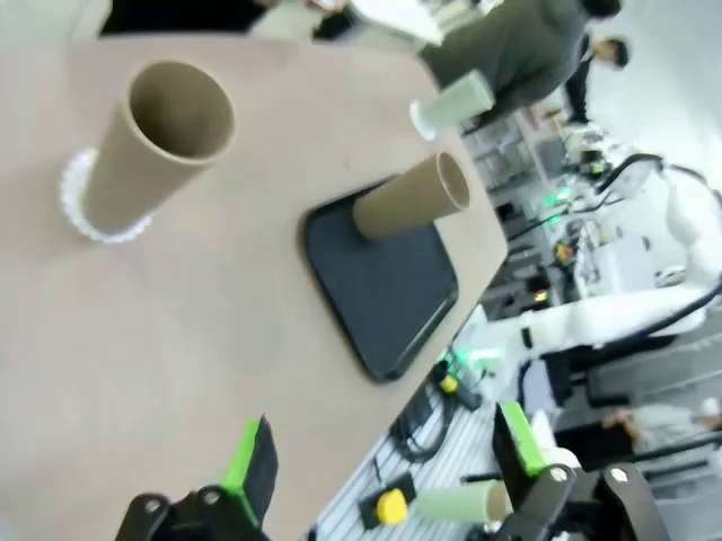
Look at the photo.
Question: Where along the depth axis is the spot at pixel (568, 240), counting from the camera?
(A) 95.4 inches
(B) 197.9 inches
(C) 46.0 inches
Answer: A

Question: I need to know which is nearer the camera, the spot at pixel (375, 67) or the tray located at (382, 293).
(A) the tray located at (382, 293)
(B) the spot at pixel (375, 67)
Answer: A

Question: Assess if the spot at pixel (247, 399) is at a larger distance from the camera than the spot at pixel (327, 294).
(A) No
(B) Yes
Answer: A

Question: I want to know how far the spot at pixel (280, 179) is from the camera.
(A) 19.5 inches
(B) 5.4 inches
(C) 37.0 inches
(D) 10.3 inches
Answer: A

